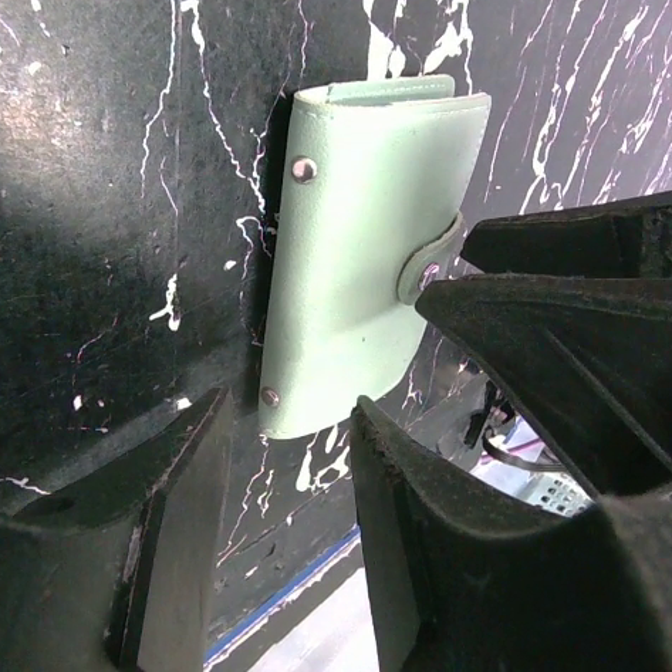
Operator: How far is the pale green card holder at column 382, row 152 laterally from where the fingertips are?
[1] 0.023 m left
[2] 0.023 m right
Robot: [2] 0.023 m right
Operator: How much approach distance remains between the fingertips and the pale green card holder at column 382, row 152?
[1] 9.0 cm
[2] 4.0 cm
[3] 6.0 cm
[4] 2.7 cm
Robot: [2] 4.0 cm
